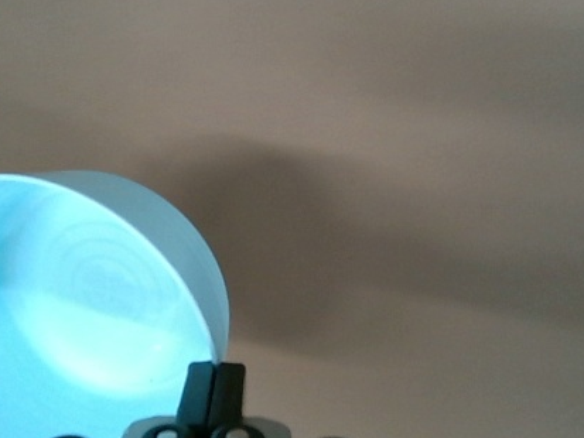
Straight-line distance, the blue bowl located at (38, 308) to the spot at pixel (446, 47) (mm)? 199
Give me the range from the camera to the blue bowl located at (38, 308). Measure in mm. 205
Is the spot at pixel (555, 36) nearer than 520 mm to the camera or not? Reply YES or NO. YES.
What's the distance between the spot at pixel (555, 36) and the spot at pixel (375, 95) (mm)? 77
